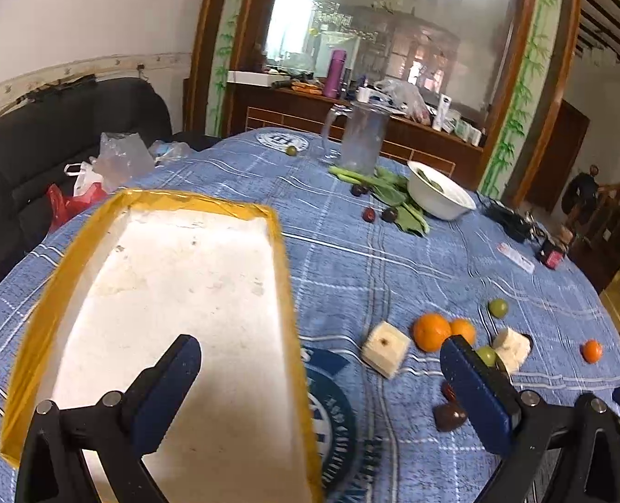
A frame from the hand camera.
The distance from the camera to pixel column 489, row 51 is 89.6 centimeters.
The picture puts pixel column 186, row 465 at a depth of 12.4 centimeters.
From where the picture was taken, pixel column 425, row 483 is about 12.6 centimeters away.
